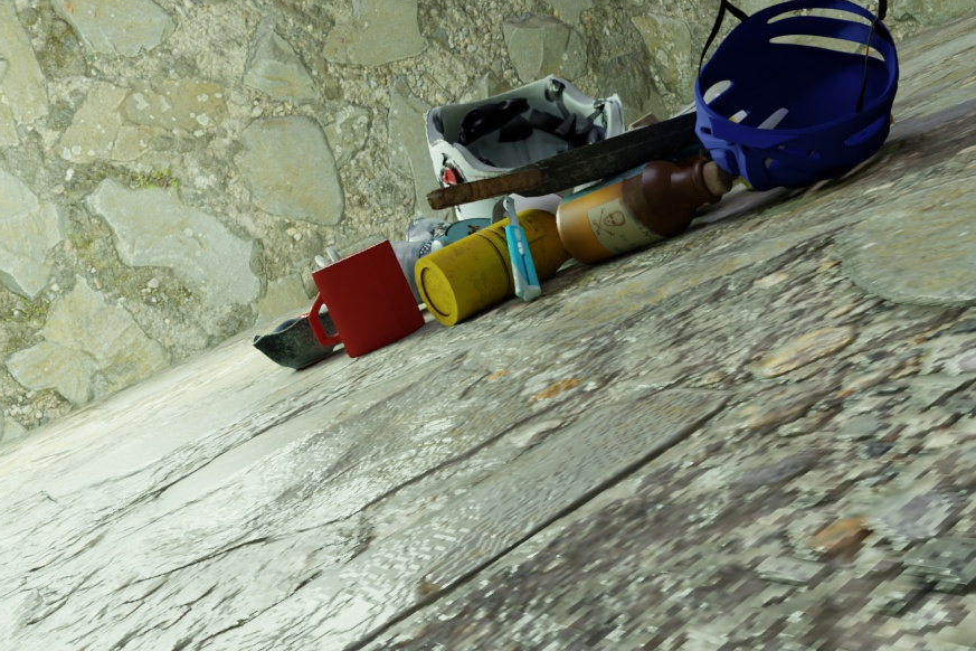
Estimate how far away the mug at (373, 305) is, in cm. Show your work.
Endpoints: (309, 325), (406, 281)
Real span ≈ 11.1 cm
Apparent span = √((406 − 309)² + (325 − 281)²) = 107 px
Focal length ≈ 1030 px
Depth = focal length × real span / apparent span = 1030 × 11.1 / 107 = 106.9 cm
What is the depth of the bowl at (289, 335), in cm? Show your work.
Endpoints: (257, 349), (328, 312)
Real span ≈ 9.3 cm
Apparent span = √((328 − 257)² + (349 − 312)²) = 80 px
Depth = focal length × real span / apparent span = 1030 × 9.3 / 80 = 119.7 cm
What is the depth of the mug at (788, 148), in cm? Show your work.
Endpoints: (719, 151), (859, 151)
Real span ≈ 13.1 cm
Apparent span = 859 − 719 = 140 px
Depth = focal length × real span / apparent span = 1030 × 13.1 / 140 = 96.4 cm
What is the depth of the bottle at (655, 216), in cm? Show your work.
Endpoints: (562, 242), (727, 173)
Real span ≈ 15.6 cm
Apparent span = √((727 − 562)² + (242 − 173)²) = 179 px
Depth = focal length × real span / apparent span = 1030 × 15.6 / 179 = 89.8 cm
